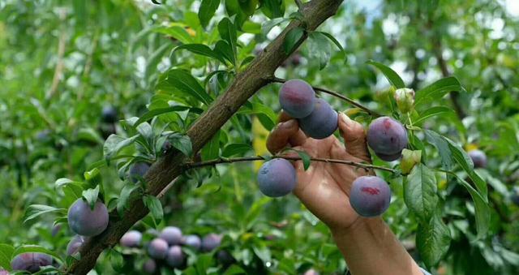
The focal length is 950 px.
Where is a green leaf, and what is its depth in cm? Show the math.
Position in the image: (468, 167)
Endpoints: (443, 136), (487, 202)
Size in the image = sqrt((487 - 443)**2 + (202 - 136)**2) = 79 px
True size ~ 9.0 cm
Distance from the camera = focal length * true size / size in the image = 950 * 9.0 / 79 = 108.2 cm
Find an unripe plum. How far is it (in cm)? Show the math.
Position in the image: (387, 138)
Endpoints: (378, 118), (396, 159)
Size in the image = sqrt((396 - 378)**2 + (159 - 118)**2) = 45 px
True size ~ 5.0 cm
Distance from the camera = focal length * true size / size in the image = 950 * 5.0 / 45 = 105.6 cm
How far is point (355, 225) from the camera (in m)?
1.173
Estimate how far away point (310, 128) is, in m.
1.075
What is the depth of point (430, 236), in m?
1.092
